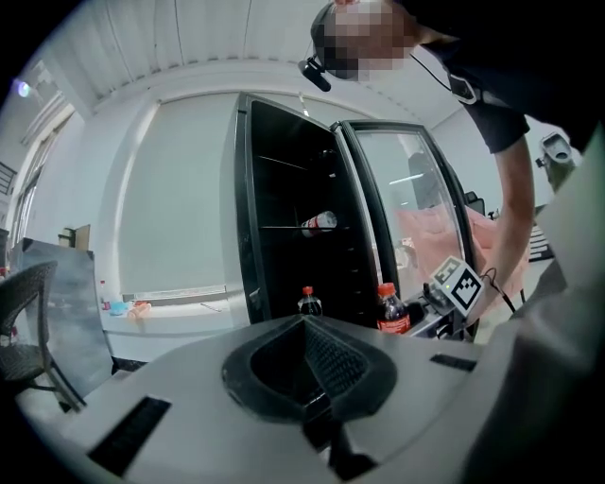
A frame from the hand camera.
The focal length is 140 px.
Point (210, 193) sits 965 mm from the camera.
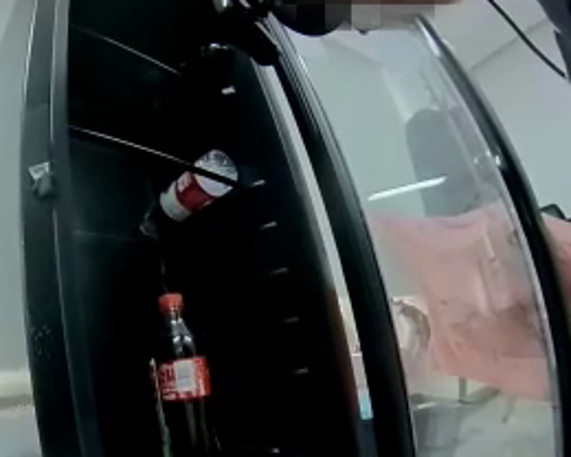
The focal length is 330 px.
Point (354, 113) sits 2211 mm from the camera.
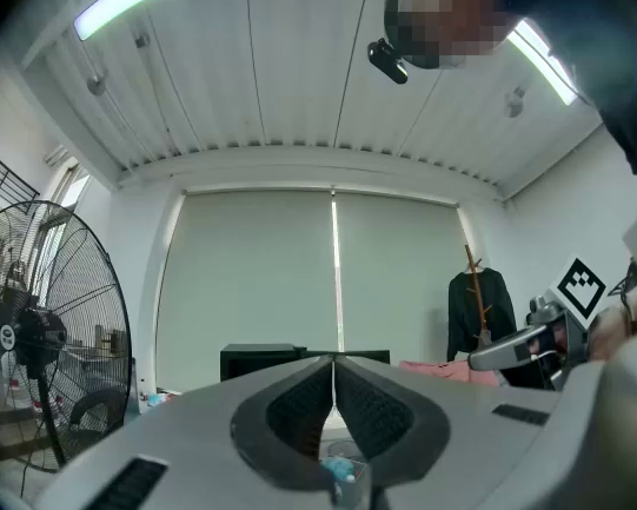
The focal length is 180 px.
Point (278, 198) sits 2007 mm from the camera.
